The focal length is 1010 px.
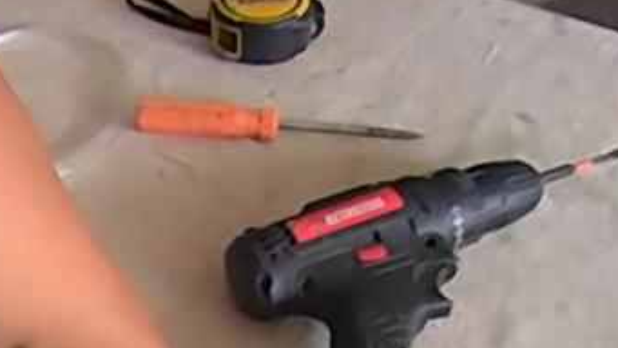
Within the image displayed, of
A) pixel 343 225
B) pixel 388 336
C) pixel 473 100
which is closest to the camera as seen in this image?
pixel 388 336

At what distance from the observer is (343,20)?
0.729 m

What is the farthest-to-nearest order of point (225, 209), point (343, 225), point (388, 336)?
1. point (225, 209)
2. point (343, 225)
3. point (388, 336)

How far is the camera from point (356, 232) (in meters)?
0.529

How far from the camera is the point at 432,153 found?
0.630 metres

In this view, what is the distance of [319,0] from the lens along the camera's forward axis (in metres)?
0.722

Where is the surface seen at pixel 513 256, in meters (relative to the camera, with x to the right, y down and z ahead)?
(0.115, 0.047, 0.589)

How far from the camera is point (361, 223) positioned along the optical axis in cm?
53.3

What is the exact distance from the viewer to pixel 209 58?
69.0cm

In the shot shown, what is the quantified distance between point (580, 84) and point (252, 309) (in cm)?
29.9

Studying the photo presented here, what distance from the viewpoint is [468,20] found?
728 millimetres

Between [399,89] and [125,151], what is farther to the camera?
[399,89]

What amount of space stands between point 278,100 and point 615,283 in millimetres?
236

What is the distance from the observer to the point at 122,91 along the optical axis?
2.176 ft

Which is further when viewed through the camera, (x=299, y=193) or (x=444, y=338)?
(x=299, y=193)

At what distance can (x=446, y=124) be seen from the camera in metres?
0.657

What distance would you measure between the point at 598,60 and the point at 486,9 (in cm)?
8.3

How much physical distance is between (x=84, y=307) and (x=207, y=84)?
38.2 cm

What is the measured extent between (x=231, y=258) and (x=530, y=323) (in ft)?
0.543

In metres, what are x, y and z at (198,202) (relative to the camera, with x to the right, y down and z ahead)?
(-0.066, 0.017, 0.601)

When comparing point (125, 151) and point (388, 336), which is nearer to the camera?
point (388, 336)

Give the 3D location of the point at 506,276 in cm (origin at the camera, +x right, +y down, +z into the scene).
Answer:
(11.0, 5.8, 58.3)

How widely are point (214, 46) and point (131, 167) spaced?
0.391 feet
